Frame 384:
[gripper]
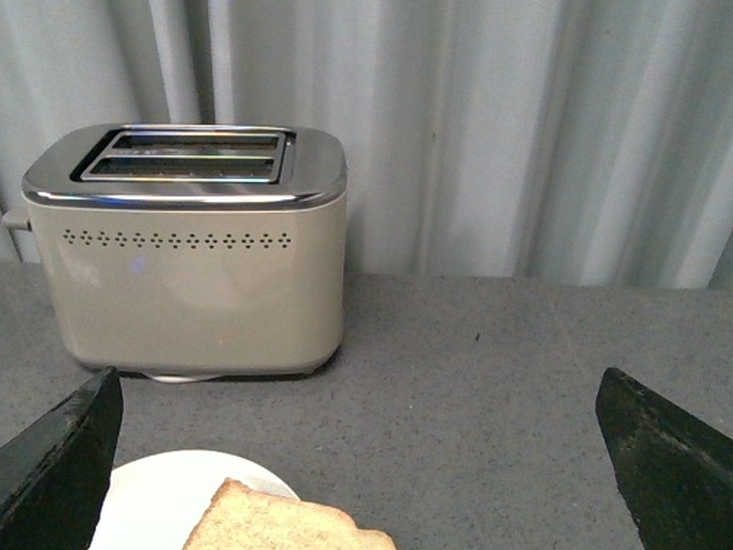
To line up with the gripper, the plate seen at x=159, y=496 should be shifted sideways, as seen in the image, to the right.
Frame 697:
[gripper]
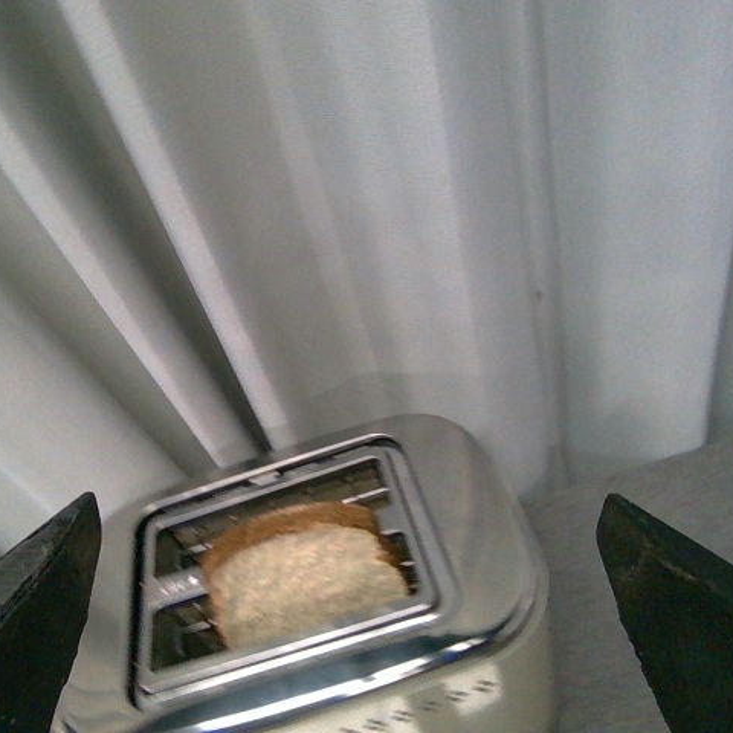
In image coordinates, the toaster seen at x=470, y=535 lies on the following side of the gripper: right.
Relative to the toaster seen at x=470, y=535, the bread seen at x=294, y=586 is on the left in the image.
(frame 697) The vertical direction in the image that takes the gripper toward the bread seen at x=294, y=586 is down.
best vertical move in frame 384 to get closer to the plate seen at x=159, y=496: down
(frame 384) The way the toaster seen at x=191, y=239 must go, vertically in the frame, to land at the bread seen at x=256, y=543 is down.
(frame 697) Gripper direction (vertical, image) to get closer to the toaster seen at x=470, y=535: down.
